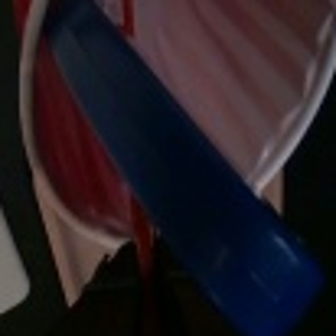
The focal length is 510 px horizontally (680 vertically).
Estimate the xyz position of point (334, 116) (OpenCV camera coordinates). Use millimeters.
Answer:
(115, -27, 370)

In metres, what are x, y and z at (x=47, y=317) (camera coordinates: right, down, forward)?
(-0.079, 0.074, 0.325)

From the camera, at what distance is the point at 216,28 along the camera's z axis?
19.5cm

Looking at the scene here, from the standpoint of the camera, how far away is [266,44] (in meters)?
0.18

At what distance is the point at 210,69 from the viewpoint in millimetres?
197

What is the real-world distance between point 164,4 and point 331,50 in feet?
0.26

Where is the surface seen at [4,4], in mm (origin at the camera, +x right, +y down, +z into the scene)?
(-73, -55, 226)

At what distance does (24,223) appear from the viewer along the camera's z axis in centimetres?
28.3

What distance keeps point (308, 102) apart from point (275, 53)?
1.7cm

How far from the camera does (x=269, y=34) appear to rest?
177mm

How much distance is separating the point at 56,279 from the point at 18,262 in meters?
0.03

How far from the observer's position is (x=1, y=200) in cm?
26.9

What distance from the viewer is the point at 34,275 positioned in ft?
0.99

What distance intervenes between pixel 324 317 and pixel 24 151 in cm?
34.6

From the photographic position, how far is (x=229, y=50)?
0.19m

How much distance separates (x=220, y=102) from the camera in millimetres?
193
